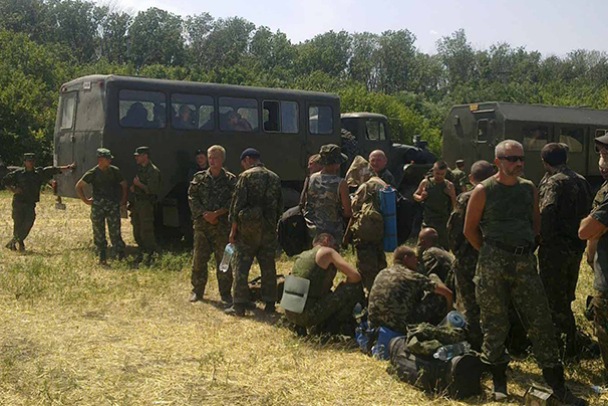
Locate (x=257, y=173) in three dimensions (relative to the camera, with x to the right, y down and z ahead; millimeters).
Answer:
(-522, -331, 7605)

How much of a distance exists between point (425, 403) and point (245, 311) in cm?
331

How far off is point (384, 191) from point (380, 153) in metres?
0.63

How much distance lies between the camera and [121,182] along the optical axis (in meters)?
10.6

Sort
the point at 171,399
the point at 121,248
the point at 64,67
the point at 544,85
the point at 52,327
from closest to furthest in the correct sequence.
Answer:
the point at 171,399 < the point at 52,327 < the point at 121,248 < the point at 64,67 < the point at 544,85

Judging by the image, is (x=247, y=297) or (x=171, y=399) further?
(x=247, y=297)

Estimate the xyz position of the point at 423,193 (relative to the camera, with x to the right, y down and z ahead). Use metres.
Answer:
(1.66, -0.13, 9.35)

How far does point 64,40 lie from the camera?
75.5 metres

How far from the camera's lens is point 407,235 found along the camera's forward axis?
7720 millimetres

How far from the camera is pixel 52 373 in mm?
5560

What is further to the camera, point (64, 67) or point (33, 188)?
point (64, 67)

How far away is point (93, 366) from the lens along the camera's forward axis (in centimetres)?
580

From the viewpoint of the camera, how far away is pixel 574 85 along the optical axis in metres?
63.8

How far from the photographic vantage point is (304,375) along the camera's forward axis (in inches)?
220

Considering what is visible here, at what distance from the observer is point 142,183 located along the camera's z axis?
11.0m

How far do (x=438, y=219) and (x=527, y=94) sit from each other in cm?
5074

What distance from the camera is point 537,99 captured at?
5350cm

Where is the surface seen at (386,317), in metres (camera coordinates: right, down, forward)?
(0.73, 1.00, 5.91)

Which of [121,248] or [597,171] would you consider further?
[597,171]

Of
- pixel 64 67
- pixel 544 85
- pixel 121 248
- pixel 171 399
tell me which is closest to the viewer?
pixel 171 399

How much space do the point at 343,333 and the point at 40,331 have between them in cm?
310

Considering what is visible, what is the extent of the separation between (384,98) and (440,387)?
36.5 metres

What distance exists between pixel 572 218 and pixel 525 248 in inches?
44.7
